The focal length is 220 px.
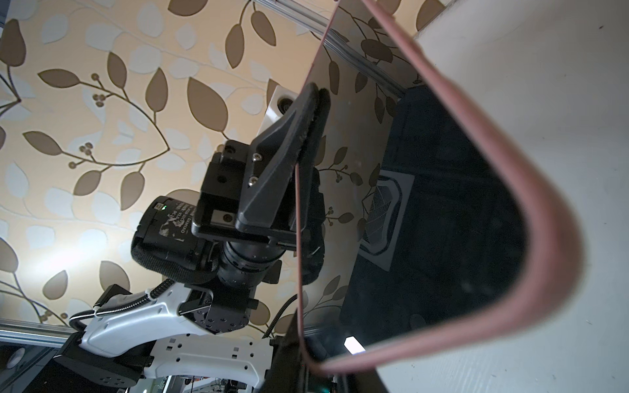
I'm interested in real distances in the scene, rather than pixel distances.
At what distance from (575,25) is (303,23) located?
63.0cm

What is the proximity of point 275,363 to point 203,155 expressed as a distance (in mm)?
695

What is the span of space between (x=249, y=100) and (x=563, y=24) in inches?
25.59

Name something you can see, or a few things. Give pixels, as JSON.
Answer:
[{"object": "pink phone case", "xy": [510, 177]}]

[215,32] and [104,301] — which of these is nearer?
[104,301]

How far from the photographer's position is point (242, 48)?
649 millimetres

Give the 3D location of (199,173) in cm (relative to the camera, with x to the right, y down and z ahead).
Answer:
(-36.5, -4.8, 65.5)

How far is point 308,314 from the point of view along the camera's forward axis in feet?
0.522

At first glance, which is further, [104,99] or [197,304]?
[104,99]

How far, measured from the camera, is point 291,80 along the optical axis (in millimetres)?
687

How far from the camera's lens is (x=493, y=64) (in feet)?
0.991

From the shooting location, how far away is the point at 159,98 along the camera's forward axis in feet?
2.018

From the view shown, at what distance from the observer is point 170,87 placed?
2.029ft

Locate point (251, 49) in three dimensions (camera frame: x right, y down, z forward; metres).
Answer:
(-0.210, -0.393, 0.654)

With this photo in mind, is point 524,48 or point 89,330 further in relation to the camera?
point 89,330

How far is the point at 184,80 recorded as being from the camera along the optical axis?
0.625m

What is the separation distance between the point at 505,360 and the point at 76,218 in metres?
0.925

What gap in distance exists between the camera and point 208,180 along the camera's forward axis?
16.7cm
